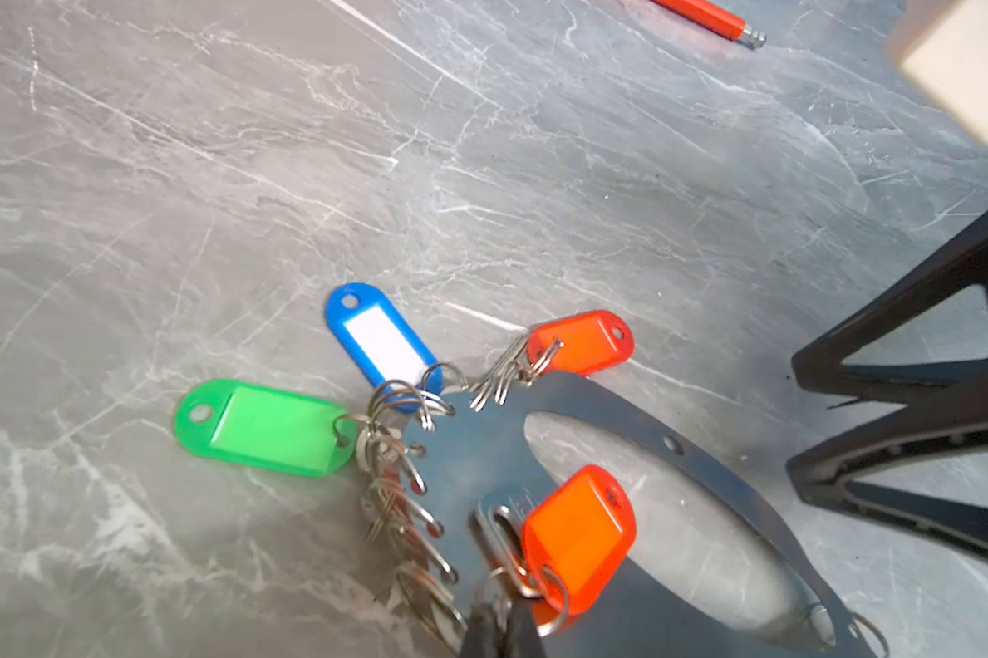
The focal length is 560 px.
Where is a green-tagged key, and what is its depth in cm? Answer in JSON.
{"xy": [263, 429], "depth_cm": 15.8}
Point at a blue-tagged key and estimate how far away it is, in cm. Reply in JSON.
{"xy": [382, 337], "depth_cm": 18.6}
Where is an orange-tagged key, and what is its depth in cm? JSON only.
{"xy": [579, 541], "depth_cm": 14.7}
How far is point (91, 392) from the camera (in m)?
0.151
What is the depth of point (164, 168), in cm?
19.3
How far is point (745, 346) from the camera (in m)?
0.243
